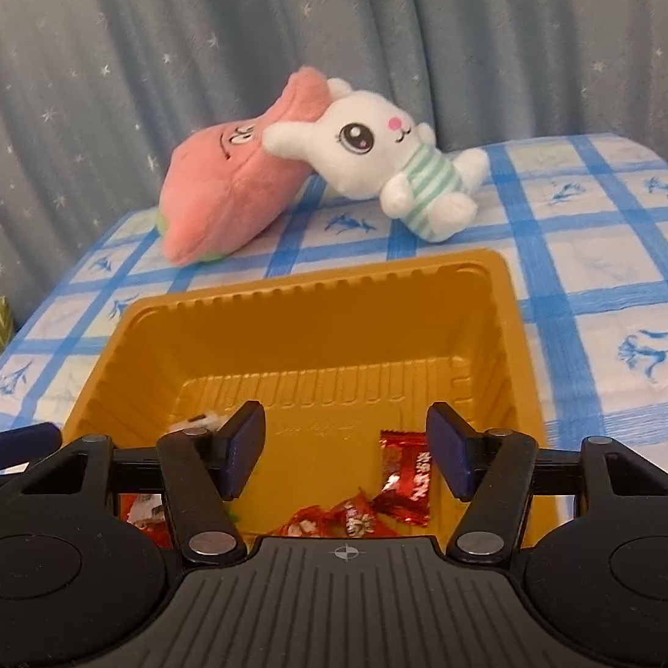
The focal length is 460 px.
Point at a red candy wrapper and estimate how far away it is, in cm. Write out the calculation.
Pixel: (406, 460)
Endpoints: (383, 477), (430, 479)
Size in the image = √((430 − 383)² + (479 − 477)²) = 47 px
True size ≈ 2.4 cm
Distance from the camera = focal length × true size ÷ size in the image = 460 × 2.4 ÷ 47 = 23.5 cm
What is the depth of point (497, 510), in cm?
6.4
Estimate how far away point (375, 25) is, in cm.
48.6
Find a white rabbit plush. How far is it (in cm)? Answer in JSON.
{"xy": [369, 148], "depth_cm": 35.0}
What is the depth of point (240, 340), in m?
0.310
